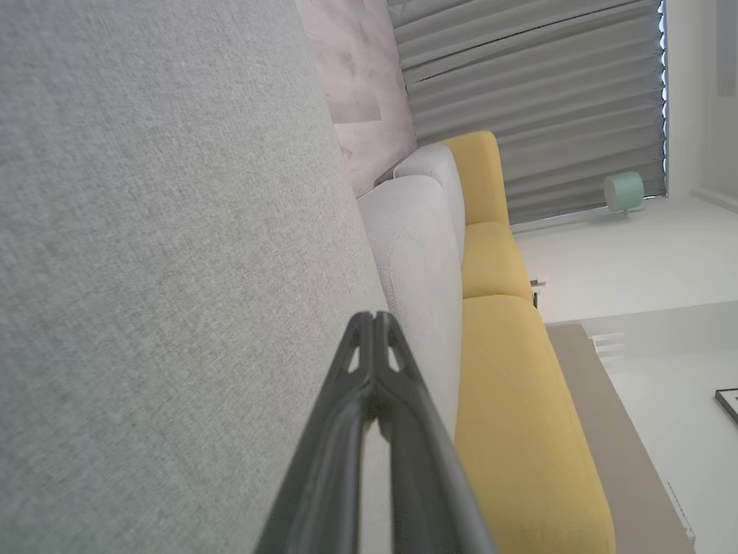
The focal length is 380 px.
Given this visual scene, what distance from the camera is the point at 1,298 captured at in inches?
3.82

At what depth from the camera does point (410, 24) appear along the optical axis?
315.3 centimetres

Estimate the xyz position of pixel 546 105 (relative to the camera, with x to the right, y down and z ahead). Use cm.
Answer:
(148.8, -143.4, 315.3)

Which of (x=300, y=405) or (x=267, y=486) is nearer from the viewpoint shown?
(x=267, y=486)

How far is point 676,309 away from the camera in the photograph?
5.654 feet

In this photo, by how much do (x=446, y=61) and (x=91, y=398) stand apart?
3.677 metres

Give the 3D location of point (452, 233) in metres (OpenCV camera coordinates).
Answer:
(0.316, -0.165, 1.431)

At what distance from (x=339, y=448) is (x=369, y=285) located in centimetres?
31.6

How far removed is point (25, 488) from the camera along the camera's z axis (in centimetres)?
9.4

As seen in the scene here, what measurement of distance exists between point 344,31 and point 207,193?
6.410 feet

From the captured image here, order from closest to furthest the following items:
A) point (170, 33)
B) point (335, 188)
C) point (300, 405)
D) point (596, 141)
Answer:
1. point (170, 33)
2. point (300, 405)
3. point (335, 188)
4. point (596, 141)

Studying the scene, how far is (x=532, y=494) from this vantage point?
77.5 cm

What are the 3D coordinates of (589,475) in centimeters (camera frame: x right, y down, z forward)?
(50.5, 45.4, 82.2)

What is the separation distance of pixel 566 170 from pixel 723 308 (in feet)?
6.430

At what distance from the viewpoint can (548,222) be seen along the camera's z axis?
3371 millimetres

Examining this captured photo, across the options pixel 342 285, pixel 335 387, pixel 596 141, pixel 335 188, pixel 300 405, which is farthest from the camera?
pixel 596 141

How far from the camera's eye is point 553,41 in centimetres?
298.1

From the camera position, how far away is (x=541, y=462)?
84.2 cm

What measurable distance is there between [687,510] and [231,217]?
65.28 inches

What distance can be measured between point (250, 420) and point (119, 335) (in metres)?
0.074

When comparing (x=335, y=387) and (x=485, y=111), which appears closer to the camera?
(x=335, y=387)

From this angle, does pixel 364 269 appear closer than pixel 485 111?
Yes

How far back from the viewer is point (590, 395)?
140.7 cm
